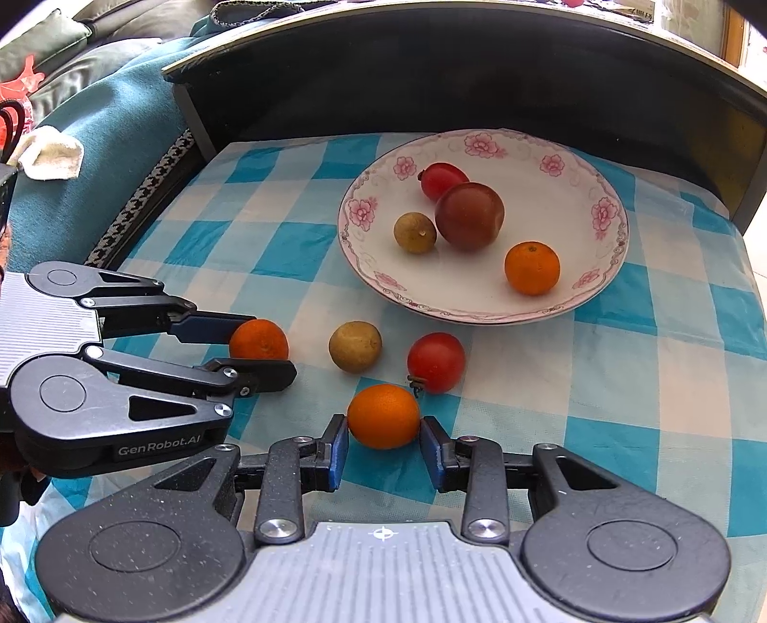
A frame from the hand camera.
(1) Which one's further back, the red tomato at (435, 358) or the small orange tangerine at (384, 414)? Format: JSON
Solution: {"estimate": "red tomato"}
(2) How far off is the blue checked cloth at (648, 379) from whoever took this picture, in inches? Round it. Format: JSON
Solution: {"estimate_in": 6}
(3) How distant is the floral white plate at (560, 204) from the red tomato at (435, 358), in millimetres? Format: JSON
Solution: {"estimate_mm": 151}
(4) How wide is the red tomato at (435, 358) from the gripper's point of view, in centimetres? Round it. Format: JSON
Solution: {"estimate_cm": 3}
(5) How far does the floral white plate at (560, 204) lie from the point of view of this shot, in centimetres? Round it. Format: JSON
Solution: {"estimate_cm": 21}
